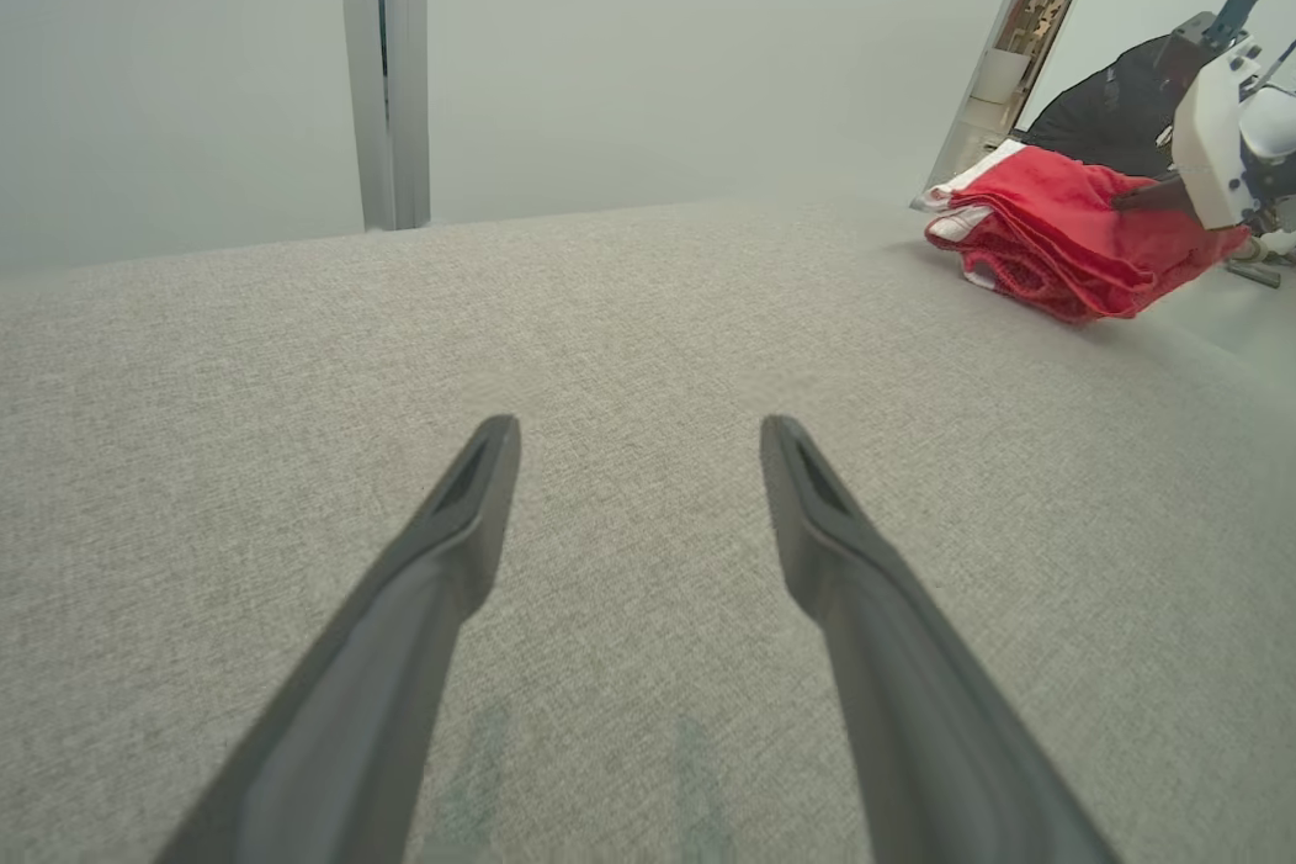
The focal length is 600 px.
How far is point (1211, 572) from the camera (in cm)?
24.2
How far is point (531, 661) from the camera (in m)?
0.151
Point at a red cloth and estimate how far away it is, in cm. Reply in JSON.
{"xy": [1083, 261], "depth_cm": 38.8}
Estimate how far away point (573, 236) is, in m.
0.389
